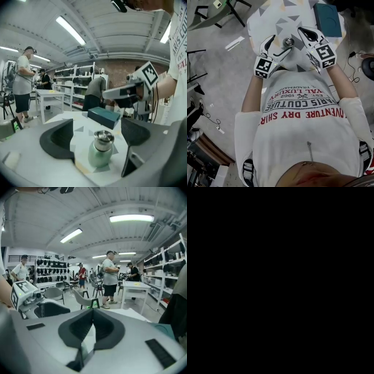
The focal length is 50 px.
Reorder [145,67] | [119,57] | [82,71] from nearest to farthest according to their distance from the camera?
1. [145,67]
2. [119,57]
3. [82,71]

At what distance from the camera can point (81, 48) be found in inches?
78.68

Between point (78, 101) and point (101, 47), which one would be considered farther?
point (78, 101)

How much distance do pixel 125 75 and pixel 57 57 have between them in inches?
171.43

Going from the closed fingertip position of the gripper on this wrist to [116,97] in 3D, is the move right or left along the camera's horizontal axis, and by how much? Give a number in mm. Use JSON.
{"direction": "right", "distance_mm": 49}

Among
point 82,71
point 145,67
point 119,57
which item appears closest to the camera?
point 145,67

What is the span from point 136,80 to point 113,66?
2579 millimetres

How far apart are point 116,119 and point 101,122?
0.104 meters

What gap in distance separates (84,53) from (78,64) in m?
1.020

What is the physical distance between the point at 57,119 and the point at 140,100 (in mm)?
487

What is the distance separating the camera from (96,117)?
0.402 metres

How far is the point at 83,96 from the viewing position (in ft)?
7.528

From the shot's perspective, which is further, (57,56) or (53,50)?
(57,56)

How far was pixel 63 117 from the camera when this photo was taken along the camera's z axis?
39.3cm

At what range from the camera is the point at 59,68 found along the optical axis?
4.108 metres

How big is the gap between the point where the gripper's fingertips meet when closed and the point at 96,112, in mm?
323

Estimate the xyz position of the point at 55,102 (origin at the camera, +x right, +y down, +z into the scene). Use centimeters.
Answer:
(-90.1, 21.3, 116.3)

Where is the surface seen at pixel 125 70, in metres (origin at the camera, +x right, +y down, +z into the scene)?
(1.395, -0.997, 2.045)

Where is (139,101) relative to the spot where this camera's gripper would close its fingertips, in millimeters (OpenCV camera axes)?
(120, -25, 21)

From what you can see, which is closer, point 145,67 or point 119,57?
point 145,67

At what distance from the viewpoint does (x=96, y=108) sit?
0.498 metres

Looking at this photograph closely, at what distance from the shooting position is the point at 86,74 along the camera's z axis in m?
2.192

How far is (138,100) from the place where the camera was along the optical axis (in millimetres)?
133

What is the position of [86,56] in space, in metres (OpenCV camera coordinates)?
(-0.412, -1.934, 2.507)

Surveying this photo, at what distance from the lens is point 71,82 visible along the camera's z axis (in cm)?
250.8

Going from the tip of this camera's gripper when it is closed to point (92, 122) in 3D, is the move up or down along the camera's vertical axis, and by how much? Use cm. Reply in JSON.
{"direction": "down", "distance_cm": 16.8}

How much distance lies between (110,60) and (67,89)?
2581mm
